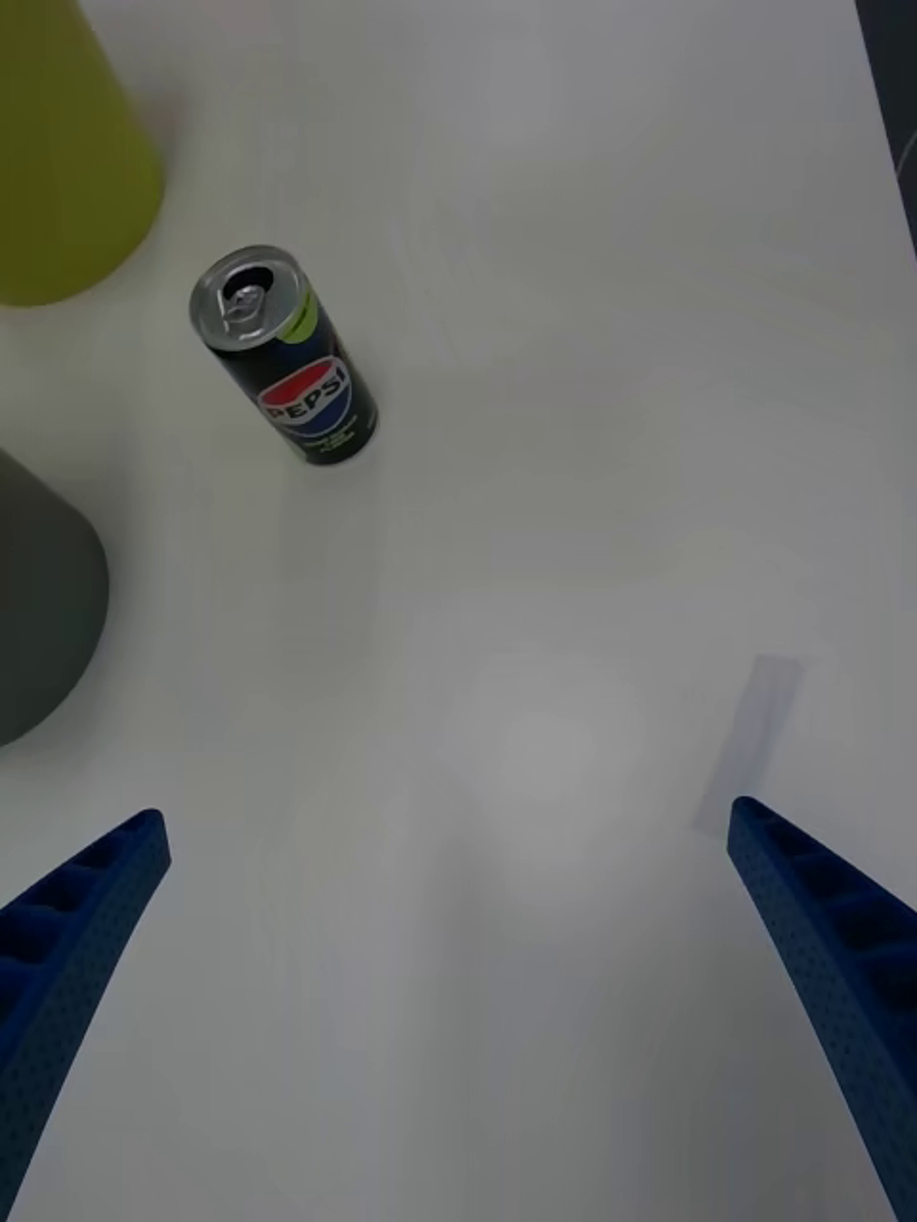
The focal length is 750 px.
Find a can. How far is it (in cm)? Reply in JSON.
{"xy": [262, 319], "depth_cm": 30.9}
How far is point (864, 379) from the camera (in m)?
0.356
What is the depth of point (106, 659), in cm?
39.8
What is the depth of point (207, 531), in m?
0.407
